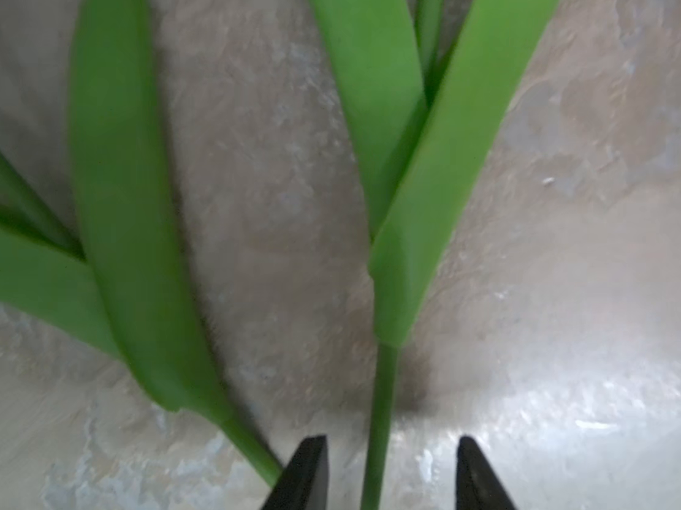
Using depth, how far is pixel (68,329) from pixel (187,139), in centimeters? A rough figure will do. They're about 5 cm apart.
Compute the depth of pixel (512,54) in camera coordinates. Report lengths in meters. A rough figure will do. Pixel (512,54) sits about 0.08 m away.
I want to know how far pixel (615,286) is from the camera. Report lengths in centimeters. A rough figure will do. Its depth is about 9 cm.
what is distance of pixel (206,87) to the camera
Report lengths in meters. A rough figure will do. Somewhere near 0.10 m.
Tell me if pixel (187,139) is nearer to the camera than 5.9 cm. no
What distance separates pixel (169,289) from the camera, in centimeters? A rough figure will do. The depth is 10 cm.
